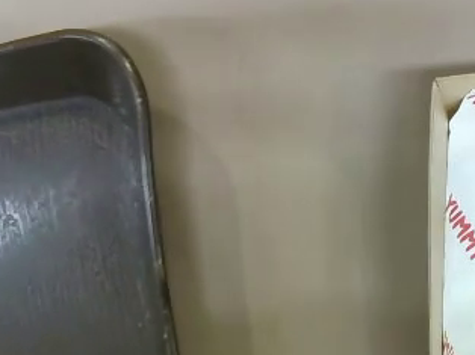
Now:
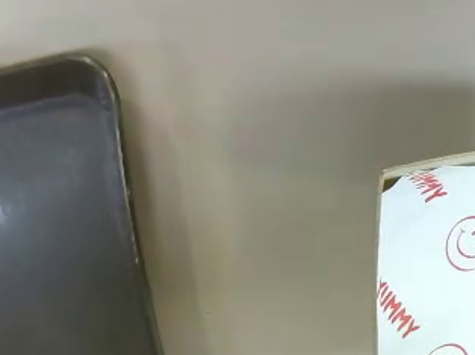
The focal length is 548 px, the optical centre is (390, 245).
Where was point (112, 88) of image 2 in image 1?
[138, 87]
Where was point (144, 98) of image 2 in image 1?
[188, 107]
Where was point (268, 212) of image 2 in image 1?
[376, 291]
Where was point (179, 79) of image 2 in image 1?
[245, 79]
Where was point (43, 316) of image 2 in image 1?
out of view
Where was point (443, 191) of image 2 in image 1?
moved
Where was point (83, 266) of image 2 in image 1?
[90, 354]
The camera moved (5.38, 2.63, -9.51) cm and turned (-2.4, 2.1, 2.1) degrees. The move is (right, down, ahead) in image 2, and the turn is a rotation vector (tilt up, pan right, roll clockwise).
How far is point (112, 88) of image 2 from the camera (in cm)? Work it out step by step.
Same point in image 1: (138, 87)
Lens distortion: too large to triangulate
Estimated depth ≈ 23.5 cm
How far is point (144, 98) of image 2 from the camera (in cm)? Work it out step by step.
Same point in image 1: (188, 107)
Lens distortion: too large to triangulate
Estimated depth ≈ 26.4 cm
